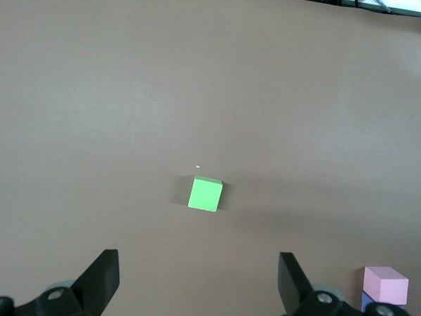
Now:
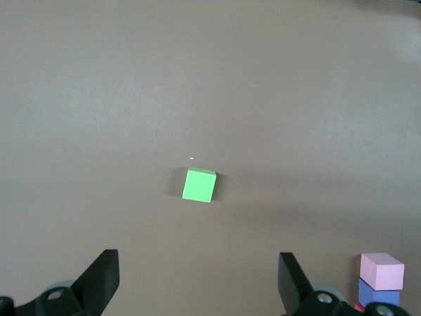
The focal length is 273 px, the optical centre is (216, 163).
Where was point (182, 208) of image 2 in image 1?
[187, 216]
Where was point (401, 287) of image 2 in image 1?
[404, 302]
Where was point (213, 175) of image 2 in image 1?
[219, 185]
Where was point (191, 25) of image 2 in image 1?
[201, 34]
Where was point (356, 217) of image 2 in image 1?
[360, 230]
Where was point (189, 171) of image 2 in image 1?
[196, 180]
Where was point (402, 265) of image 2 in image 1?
[406, 280]
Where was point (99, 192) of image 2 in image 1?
[104, 198]
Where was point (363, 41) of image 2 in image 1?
[371, 55]
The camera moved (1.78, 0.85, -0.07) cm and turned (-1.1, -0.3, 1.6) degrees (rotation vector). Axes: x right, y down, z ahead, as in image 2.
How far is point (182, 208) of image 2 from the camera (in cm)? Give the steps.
Same point in image 1: (187, 216)
Lens distortion: small
Corrected for the turn = (187, 216) rotated by (1.1, 0.3, -1.6) degrees = (190, 211)
Parallax in x = 190 − 182 = 8 px, too small to triangulate
Depth ≈ 62.5 cm
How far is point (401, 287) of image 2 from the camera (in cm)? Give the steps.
Same point in image 1: (404, 302)
Lens distortion: small
Corrected for the turn = (404, 302) rotated by (1.1, 0.3, -1.6) degrees = (408, 291)
Parallax in x = 408 − 401 = 7 px, too small to triangulate
Depth ≈ 60.6 cm
